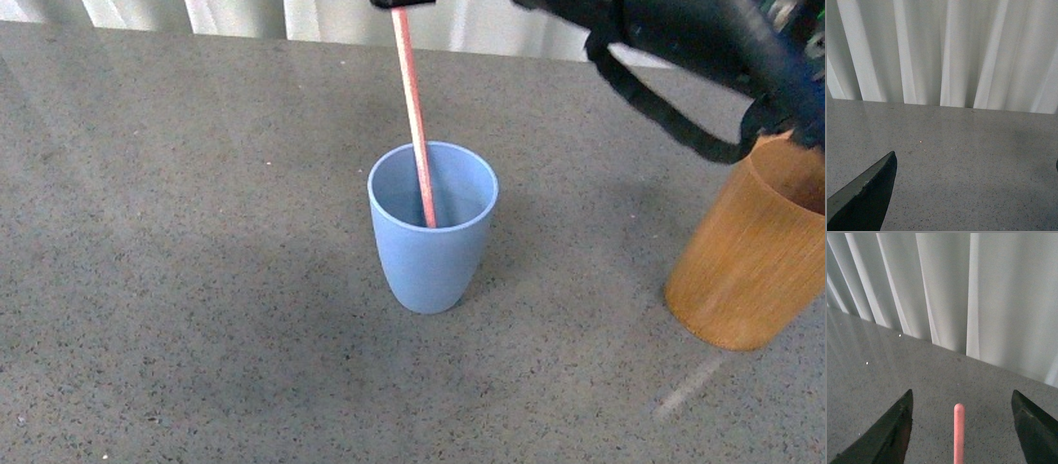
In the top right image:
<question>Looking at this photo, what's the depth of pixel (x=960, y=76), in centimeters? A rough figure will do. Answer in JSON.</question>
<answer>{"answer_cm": 62}</answer>
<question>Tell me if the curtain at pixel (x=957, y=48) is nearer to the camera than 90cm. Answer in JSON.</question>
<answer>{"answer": true}</answer>
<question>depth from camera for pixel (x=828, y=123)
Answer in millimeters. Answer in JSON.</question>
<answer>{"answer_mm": 598}</answer>
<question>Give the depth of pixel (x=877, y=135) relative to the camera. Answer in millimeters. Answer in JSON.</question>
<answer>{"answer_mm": 546}</answer>
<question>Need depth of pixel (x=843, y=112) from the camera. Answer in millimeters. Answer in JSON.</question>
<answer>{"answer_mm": 655}</answer>
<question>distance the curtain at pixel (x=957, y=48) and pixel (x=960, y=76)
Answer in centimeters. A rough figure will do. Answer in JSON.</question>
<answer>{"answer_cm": 9}</answer>
